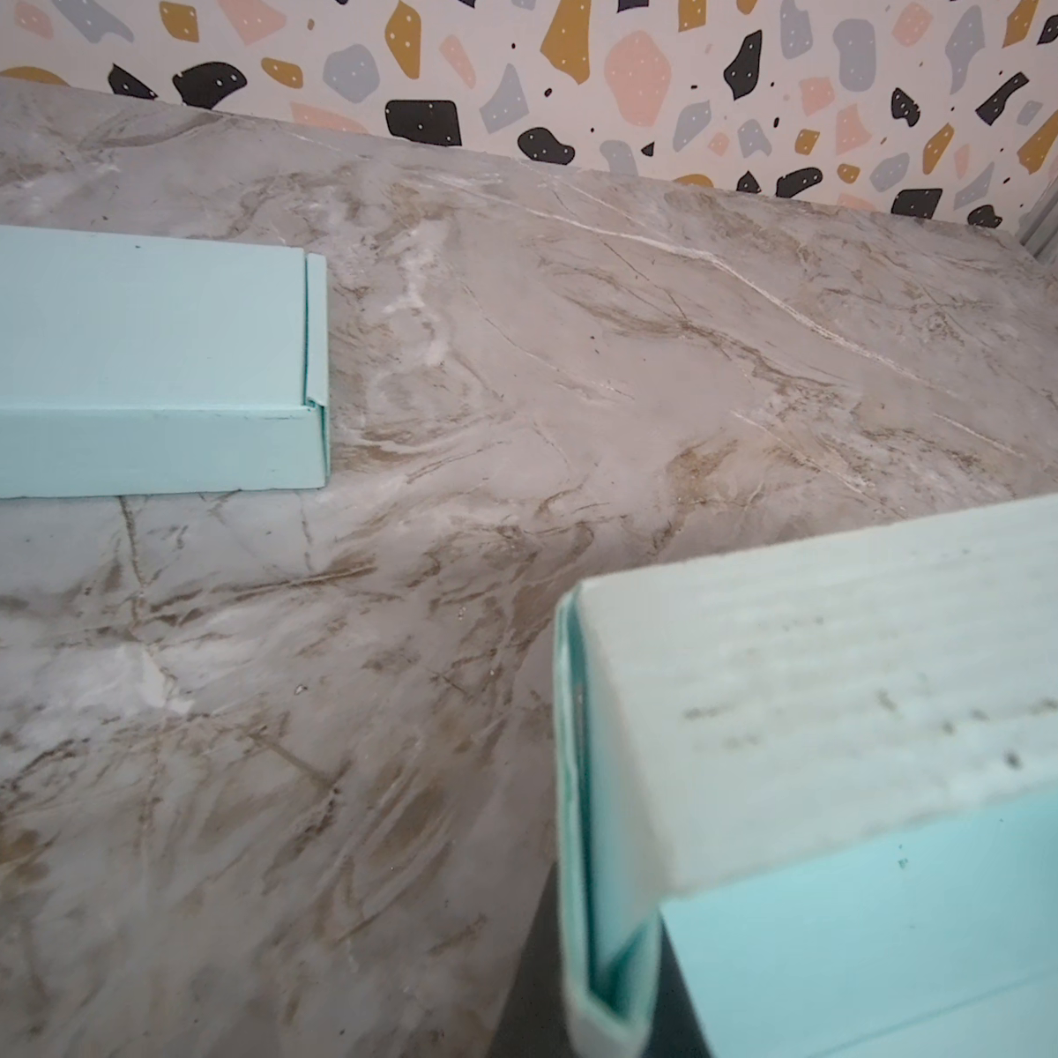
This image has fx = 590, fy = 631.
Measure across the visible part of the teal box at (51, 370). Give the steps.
Real span ~ 10.9 cm
Opposite edges: (50, 230), (52, 496)
Span in the image = sqrt((52 - 50)**2 + (496 - 230)**2) = 266 px
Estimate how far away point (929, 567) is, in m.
0.084
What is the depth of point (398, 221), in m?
0.392
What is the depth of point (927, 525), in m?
0.092
